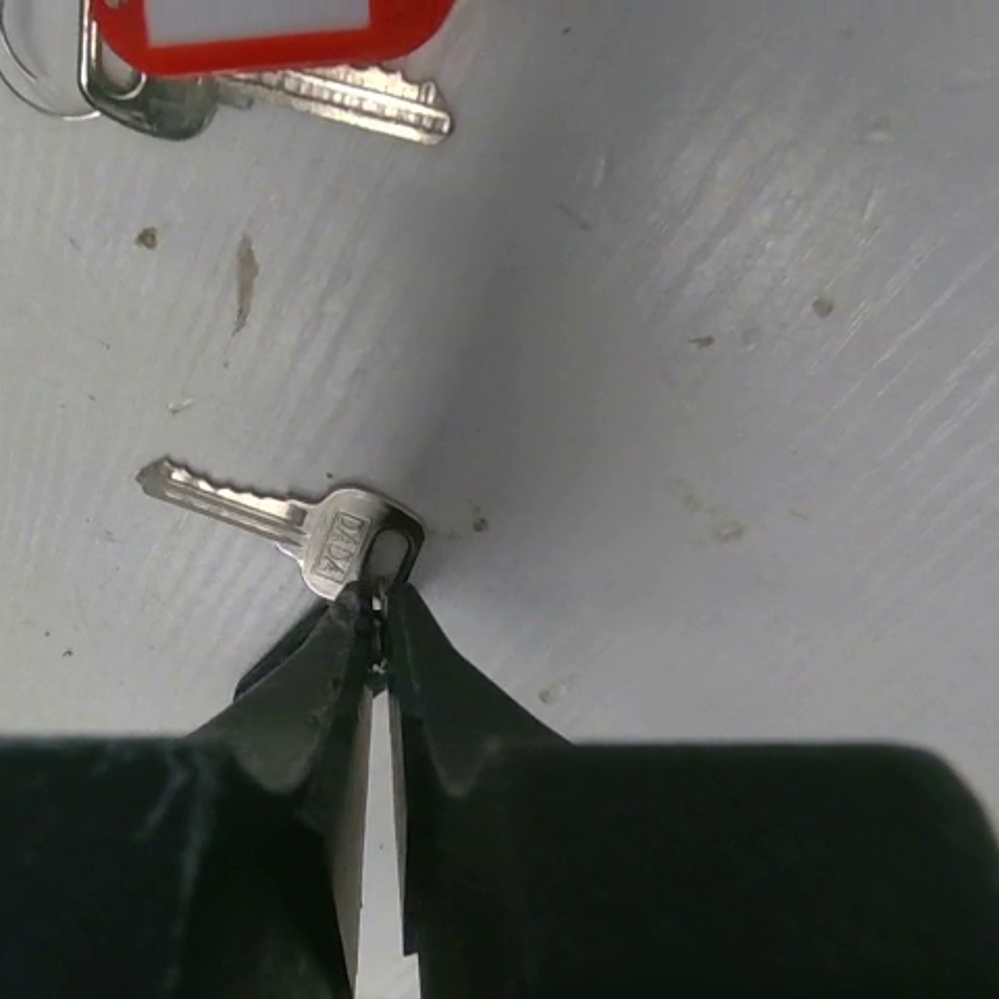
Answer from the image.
To move the view from the bare silver key located at (x=373, y=98) over to the red tag located at (x=161, y=36), should the frame pan right or left? Left
Pushing it toward the image centre, which direction does the small silver key located at (x=327, y=535) go: left or right? Right
If the photo were flipped upside down, which of the small silver key located at (x=327, y=535) or the bare silver key located at (x=373, y=98) would end up nearer the top edge? The small silver key
Working right-to-left across the frame, which of the small silver key located at (x=327, y=535) and the red tag located at (x=161, y=36) gets handled last, the red tag located at (x=161, y=36) or the small silver key located at (x=327, y=535)? The red tag
If a gradient fades the image to black at its top edge, which of the red tag located at (x=161, y=36) or the small silver key located at (x=327, y=535) would be dimmed more? The red tag
